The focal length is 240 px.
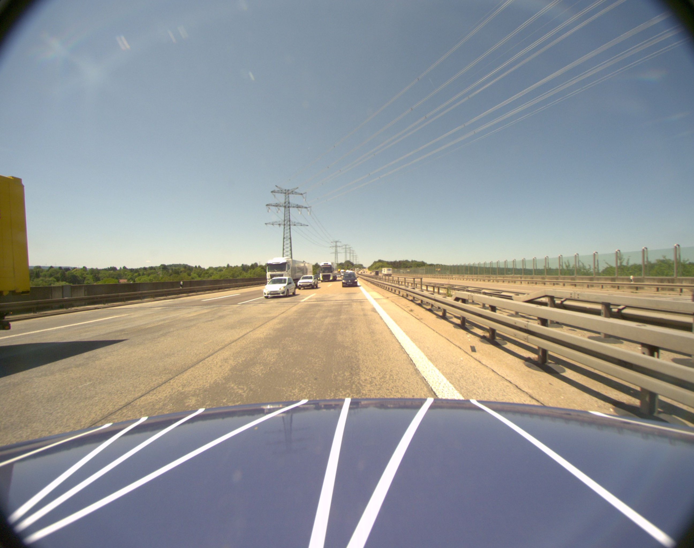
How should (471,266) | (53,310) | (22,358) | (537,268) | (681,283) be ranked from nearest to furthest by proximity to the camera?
(22,358) < (53,310) < (681,283) < (537,268) < (471,266)

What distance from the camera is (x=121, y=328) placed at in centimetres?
858

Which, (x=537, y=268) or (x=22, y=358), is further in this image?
(x=537, y=268)

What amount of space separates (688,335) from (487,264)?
44939mm

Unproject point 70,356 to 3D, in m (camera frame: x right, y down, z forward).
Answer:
(-6.41, 1.83, 5.63)

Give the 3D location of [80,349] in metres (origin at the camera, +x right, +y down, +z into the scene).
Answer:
(-6.70, 1.83, 6.10)

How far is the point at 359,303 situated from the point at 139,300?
56.7ft

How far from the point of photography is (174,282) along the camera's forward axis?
73.5 ft

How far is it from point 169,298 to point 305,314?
648 inches

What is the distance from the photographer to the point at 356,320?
8.40m

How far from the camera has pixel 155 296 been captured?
793 inches

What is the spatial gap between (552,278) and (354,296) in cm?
2739

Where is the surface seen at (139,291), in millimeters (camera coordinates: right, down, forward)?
(-16019, 1119, 18695)

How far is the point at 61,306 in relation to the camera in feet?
41.5

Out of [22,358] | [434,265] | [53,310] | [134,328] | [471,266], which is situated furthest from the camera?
[434,265]

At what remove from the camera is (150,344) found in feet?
20.9

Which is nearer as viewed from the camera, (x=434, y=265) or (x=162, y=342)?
(x=162, y=342)

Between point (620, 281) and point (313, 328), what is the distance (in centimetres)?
2956

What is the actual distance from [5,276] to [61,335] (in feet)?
11.2

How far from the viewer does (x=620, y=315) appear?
4.99 meters

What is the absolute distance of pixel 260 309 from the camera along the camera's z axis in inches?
470

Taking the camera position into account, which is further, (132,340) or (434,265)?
(434,265)

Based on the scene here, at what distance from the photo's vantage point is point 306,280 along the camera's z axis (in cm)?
2651
